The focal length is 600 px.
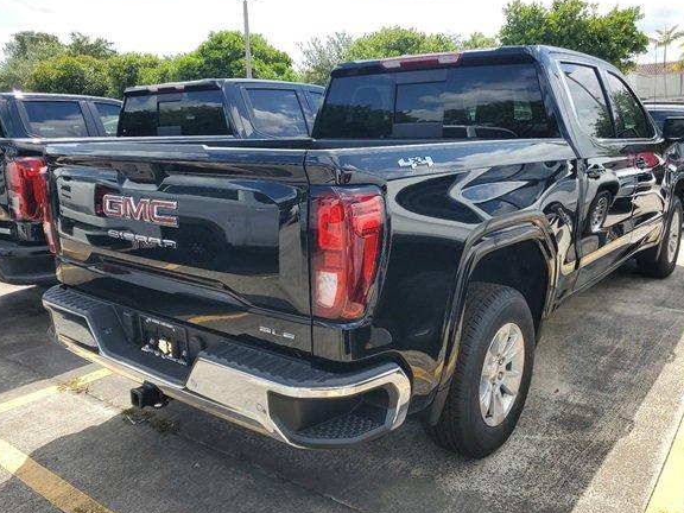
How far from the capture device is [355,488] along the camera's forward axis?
8.88 ft

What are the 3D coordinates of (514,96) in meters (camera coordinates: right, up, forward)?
(1.03, 0.95, 3.52)

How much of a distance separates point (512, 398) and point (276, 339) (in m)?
1.40

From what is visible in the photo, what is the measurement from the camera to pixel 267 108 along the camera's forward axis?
6.41 m

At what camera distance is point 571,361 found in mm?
3959

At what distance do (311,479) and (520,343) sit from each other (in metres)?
1.20

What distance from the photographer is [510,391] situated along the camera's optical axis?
294cm

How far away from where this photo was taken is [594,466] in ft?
9.16

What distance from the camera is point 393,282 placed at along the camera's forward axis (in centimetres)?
210

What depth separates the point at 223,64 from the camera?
1135 inches

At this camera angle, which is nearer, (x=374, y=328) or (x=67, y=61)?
(x=374, y=328)

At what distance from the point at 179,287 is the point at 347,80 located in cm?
235

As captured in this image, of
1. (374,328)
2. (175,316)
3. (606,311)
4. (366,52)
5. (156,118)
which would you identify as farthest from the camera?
(366,52)

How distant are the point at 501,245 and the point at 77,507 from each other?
2.18 metres

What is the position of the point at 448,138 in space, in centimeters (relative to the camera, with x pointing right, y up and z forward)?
(66, 74, 371)

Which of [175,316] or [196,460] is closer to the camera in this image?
[175,316]

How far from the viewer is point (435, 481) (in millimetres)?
2735

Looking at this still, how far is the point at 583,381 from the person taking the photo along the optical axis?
366 centimetres

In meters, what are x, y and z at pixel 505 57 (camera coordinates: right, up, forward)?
(0.96, 1.17, 3.49)

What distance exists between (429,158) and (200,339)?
1.16m

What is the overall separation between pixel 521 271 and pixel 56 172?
95.7 inches

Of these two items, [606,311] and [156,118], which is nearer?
[606,311]

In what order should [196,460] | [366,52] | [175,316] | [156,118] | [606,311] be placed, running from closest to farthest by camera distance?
[175,316] < [196,460] < [606,311] < [156,118] < [366,52]
